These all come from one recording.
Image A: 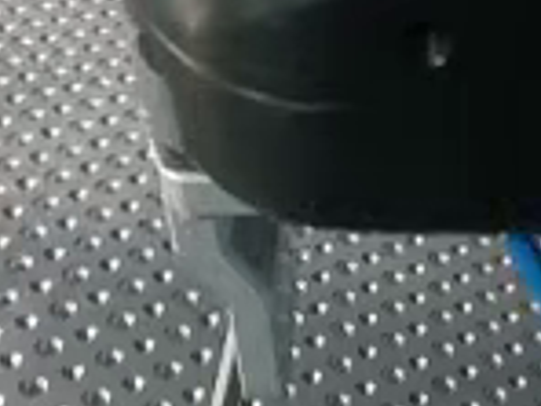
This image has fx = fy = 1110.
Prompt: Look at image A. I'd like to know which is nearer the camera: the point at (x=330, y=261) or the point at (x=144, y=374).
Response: The point at (x=144, y=374) sits closer.

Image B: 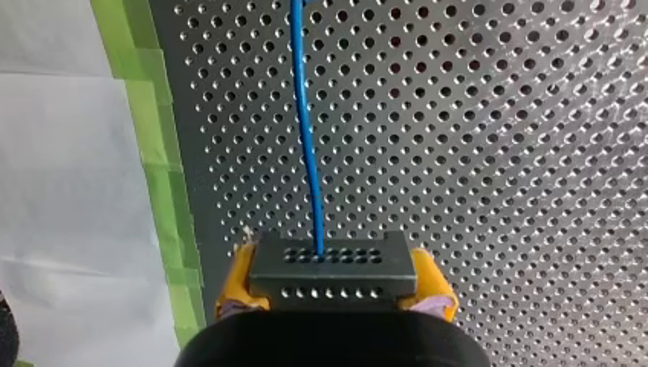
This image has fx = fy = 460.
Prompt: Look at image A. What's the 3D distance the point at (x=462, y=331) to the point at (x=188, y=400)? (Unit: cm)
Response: Somewhere around 11.8cm.

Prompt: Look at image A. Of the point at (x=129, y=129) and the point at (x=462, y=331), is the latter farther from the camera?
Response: no

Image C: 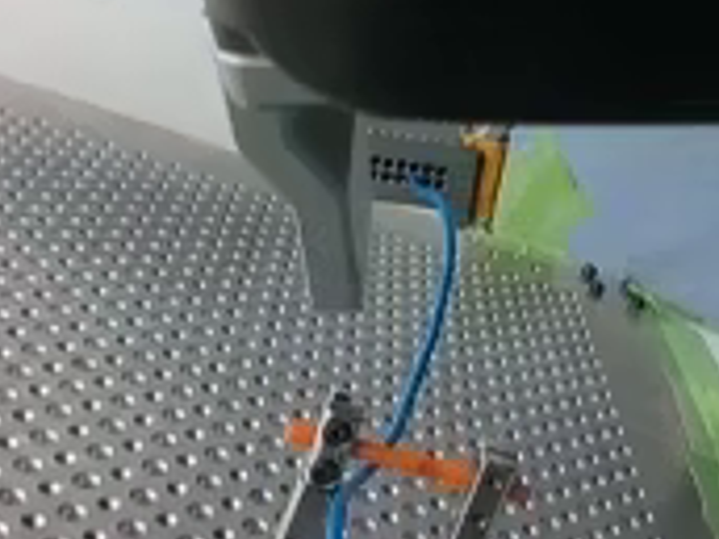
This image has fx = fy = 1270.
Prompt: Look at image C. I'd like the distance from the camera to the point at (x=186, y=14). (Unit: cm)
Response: It's roughly 126.8cm from the lens.

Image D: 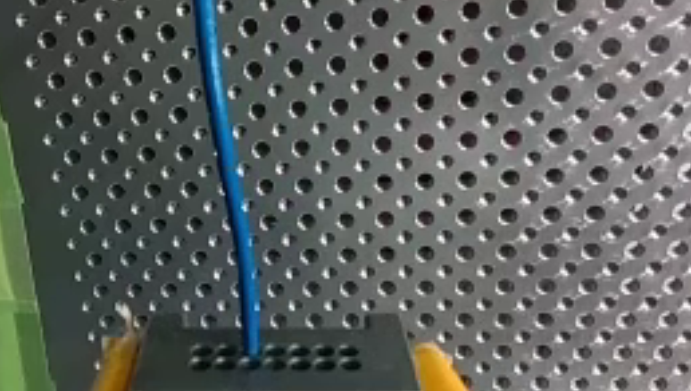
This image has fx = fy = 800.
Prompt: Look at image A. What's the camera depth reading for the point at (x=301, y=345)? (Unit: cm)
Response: Somewhere near 40.8cm.

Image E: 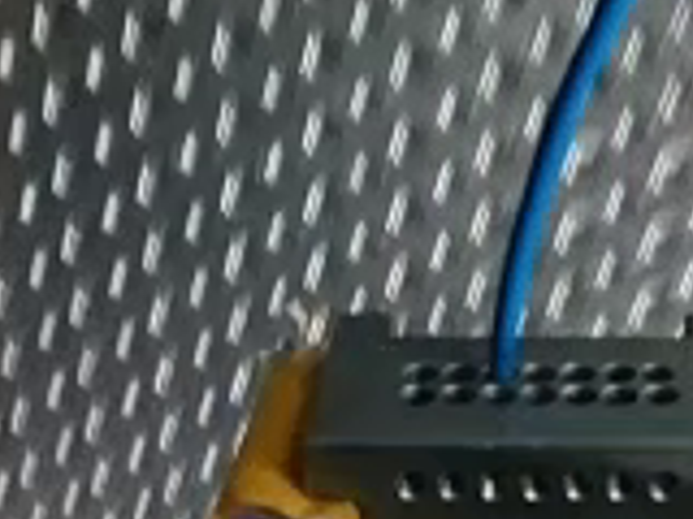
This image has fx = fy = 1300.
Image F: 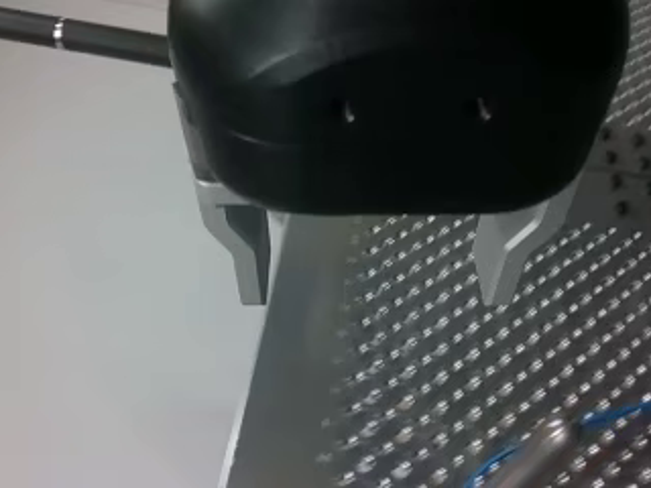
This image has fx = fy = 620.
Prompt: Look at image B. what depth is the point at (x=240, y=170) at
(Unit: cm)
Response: The camera is 43.5cm from the point at (x=240, y=170).

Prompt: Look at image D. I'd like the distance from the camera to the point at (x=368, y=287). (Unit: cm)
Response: The point at (x=368, y=287) sits about 43.3cm away.

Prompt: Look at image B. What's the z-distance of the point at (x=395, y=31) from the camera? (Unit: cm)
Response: Maybe 35.3cm.

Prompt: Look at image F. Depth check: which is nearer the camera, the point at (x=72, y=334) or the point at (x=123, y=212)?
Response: The point at (x=72, y=334), it seems.

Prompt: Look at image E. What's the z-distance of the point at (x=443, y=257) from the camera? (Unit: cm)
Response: Its depth is about 31.5cm.

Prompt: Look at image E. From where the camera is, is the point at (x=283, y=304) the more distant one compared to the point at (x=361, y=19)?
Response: yes

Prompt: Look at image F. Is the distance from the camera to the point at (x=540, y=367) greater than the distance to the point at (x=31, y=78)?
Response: no

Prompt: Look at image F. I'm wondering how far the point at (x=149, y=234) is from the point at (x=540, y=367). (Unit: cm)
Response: About 27.8cm, straight-line.

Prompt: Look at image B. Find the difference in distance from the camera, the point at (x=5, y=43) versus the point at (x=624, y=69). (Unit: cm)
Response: Roughly 6.7cm.

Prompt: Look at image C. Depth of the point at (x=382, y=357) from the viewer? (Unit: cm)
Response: It's roughly 63.0cm from the lens.

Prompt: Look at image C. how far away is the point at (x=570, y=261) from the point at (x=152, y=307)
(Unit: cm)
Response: Just about 37.1cm.

